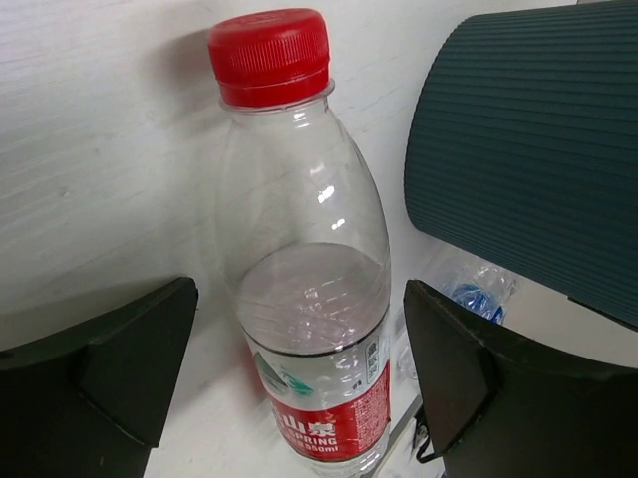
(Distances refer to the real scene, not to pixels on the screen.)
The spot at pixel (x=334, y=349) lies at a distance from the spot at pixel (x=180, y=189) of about 0.08 m.
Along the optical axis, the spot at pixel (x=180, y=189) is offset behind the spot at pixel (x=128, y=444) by 0.04 m.
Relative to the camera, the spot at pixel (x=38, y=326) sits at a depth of 0.11 m.
